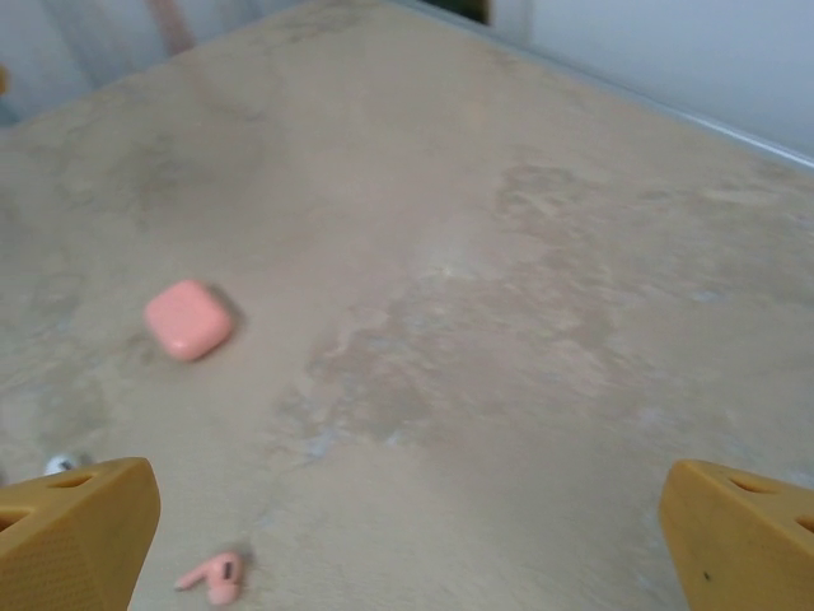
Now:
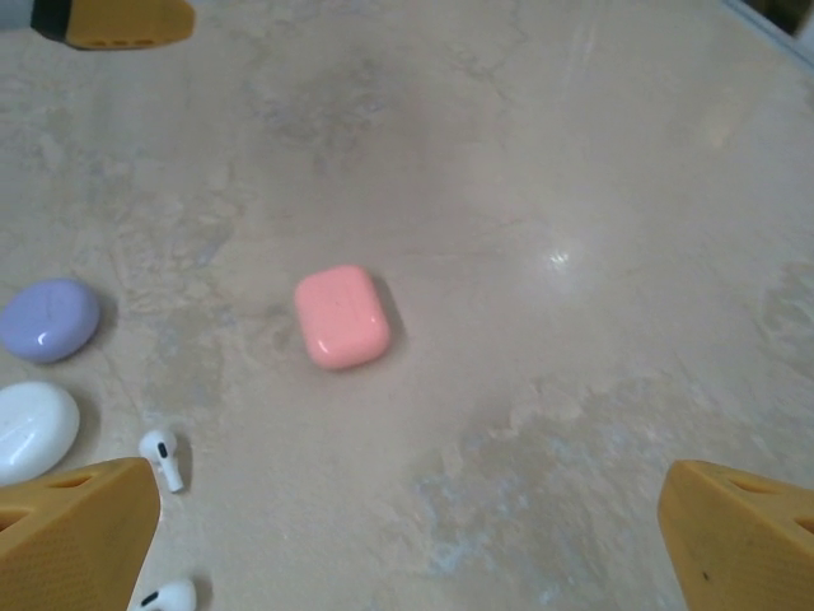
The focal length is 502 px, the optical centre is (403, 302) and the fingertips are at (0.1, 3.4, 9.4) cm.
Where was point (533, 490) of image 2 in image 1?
[366, 378]
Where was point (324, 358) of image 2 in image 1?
[182, 352]
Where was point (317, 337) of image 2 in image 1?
[171, 340]
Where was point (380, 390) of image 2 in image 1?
[236, 360]
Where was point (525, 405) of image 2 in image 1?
[348, 327]
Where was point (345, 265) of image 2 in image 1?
[178, 282]
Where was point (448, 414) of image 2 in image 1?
[292, 355]
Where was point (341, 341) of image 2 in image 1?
[191, 335]
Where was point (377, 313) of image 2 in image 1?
[215, 307]
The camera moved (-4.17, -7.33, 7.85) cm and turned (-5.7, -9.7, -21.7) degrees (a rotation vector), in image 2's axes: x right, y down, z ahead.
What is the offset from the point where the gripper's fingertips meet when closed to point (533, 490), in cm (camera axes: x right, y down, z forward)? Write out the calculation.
In image 1: (366, 378)
Lens distortion: small
Without the rotation = (366, 378) rotated by (5.7, 9.7, 21.7) degrees = (433, 326)
Parallax in y = 326 − 490 = -164 px
Pixels from centre = 326 − 302 = 24 px
Depth = (focal length × move down − pixels from centre × move ahead) / parallax = (502 × (-7.33) − 24 × 7.85) / (-164) = (-3679.66 − 188.4) / (-164) = -3868.06 / (-164) = 23.6 cm
Right of the camera = (x − centre x) × depth / focal length = (533 − 403) × 23.6 / 502 = 6.1 cm
Down from the camera = (y − centre y) × depth / focal length = (490 − 302) × 23.6 / 502 = 8.8 cm
Offset = (right, down, depth) − fingertips = (6.1, 8.8, 23.6) − (0.1, 3.4, 9.4) = (6.0, 5.4, 14.2) cm
Between the fingers? no
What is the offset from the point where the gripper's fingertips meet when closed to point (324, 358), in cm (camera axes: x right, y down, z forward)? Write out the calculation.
In image 1: (182, 352)
Lens distortion: small
Without the rotation = (182, 352) rotated by (5.7, 9.7, 21.7) degrees = (282, 236)
Parallax in y = 236 − 358 = -122 px
Pixels from centre = 236 − 302 = -66 px
Depth = (focal length × move down − pixels from centre × move ahead) / parallax = (502 × (-7.33) − (-66) × 7.85) / (-122) = (-3679.66 − (-518.1)) / (-122) = -3161.56 / (-122) = 25.9 cm
Right of the camera = (x − centre x) × depth / focal length = (324 − 403) × 25.9 / 502 = -4.1 cm
Down from the camera = (y − centre y) × depth / focal length = (358 − 302) × 25.9 / 502 = 2.9 cm
Offset = (right, down, depth) − fingertips = (-4.1, 2.9, 25.9) − (0.1, 3.4, 9.4) = (-4.2, -0.5, 16.5) cm
Between the fingers? no
